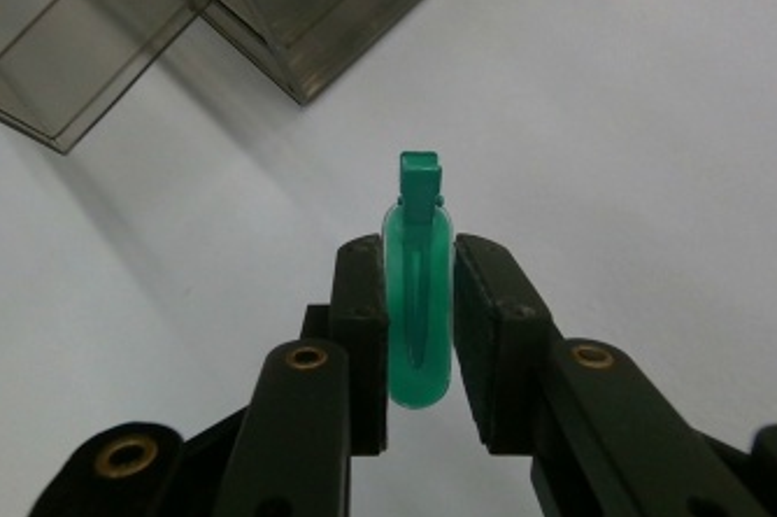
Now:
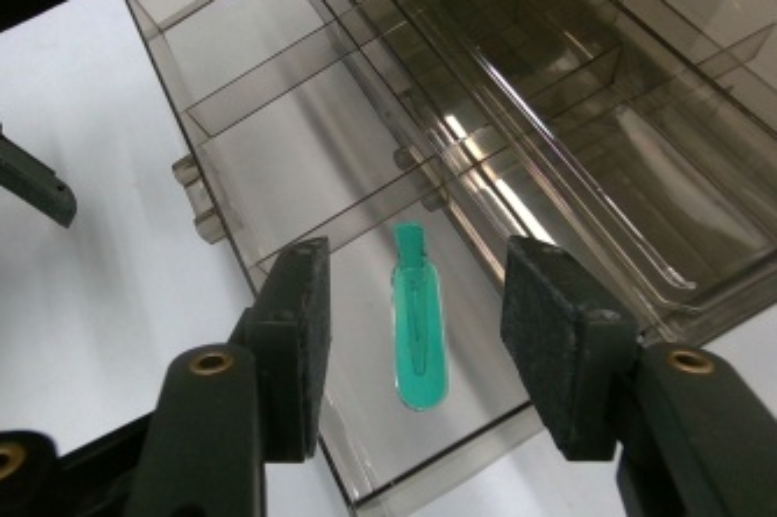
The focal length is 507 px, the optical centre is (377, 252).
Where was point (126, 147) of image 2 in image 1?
out of view
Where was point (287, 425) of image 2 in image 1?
on the gripper
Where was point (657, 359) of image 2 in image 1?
on the gripper
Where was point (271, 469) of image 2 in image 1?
[55, 247]
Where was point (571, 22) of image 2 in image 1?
out of view
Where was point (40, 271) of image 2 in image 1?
out of view
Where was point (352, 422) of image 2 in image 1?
[120, 186]
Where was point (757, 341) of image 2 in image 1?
[441, 11]
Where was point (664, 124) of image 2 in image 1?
out of view
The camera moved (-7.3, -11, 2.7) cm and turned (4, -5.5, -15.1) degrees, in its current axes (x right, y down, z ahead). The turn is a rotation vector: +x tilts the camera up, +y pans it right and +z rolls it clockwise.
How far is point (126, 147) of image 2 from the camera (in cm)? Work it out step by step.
In image 1: out of view, so can't triangulate
Depth by eye: about 29.3 cm
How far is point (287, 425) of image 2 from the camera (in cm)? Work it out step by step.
In image 1: it moves with the camera, so can't triangulate
Depth by eye: about 7.3 cm
